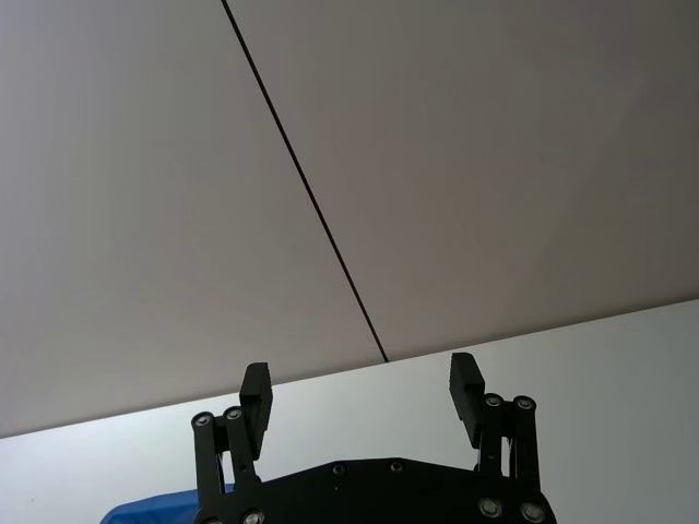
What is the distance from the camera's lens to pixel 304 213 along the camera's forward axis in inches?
18.99

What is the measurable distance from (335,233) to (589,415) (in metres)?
0.30

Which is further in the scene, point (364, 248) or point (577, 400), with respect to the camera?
point (364, 248)

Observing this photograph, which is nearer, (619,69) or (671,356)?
(619,69)

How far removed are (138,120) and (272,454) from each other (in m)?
0.40

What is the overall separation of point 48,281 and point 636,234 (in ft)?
2.39

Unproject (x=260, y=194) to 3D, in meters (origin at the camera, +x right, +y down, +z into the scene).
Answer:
(-0.096, -0.075, 0.480)

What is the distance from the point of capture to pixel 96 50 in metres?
0.43

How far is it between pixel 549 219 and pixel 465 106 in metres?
0.15

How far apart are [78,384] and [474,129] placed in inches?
27.83

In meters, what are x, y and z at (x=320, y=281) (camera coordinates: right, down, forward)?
(-0.032, 0.023, 0.522)

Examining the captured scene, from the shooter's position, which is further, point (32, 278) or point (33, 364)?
point (33, 364)

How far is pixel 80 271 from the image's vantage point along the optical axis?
578mm

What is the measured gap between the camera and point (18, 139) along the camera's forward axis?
0.50m

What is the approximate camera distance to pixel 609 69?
14.41 inches

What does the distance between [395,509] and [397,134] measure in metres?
0.37

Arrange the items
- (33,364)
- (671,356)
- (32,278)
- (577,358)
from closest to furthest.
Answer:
(671,356) → (577,358) → (32,278) → (33,364)

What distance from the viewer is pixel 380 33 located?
1.257ft

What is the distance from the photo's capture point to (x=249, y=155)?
0.46 meters

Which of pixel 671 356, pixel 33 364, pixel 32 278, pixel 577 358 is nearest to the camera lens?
pixel 671 356

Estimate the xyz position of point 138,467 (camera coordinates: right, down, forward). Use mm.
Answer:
(-277, 273, 566)

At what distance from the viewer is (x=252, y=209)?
49.0 centimetres

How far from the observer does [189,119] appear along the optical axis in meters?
0.45
